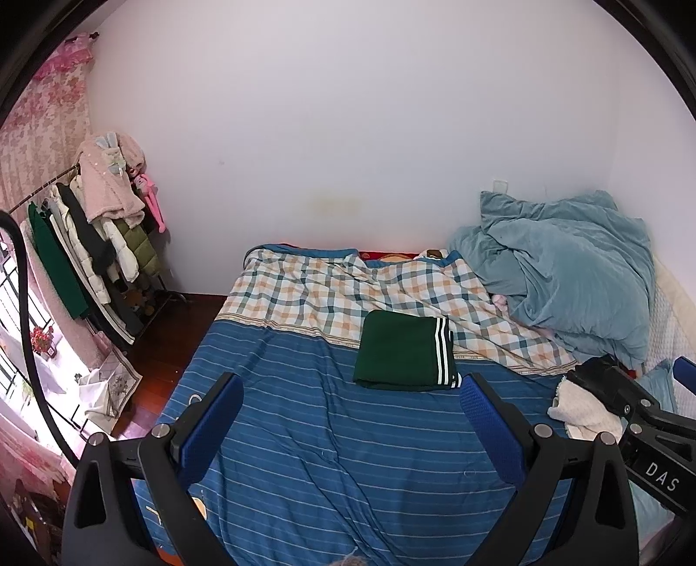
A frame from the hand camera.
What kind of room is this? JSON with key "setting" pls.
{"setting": "bedroom"}
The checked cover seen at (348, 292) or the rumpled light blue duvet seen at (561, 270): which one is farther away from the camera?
In this photo, of the checked cover seen at (348, 292) and the rumpled light blue duvet seen at (561, 270), the more distant one is the checked cover.
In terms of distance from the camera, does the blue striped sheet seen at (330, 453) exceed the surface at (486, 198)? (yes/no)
no
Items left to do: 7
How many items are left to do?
There are 7 items left to do.
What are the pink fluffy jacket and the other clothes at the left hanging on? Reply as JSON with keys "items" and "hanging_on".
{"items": "clothes", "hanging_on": "clothes rack"}
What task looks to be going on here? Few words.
folding a garment
